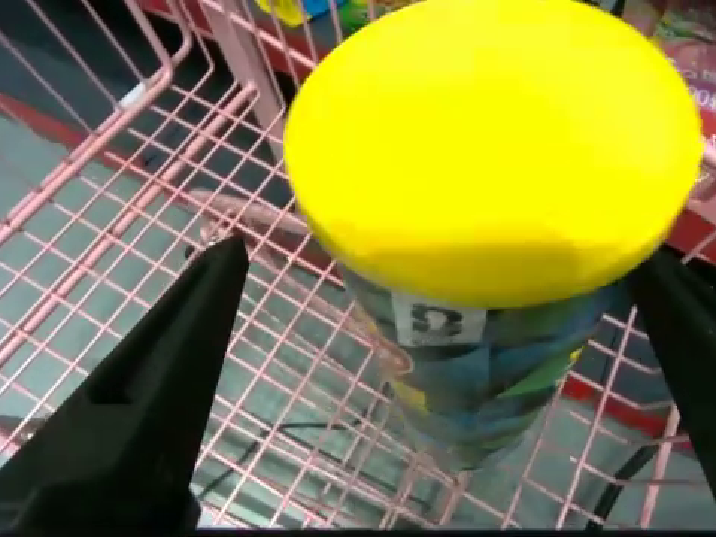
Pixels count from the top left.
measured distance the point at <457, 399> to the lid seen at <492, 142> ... 0.07 metres.
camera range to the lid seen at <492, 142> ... 0.07 metres.
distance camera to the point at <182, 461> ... 0.09 metres.
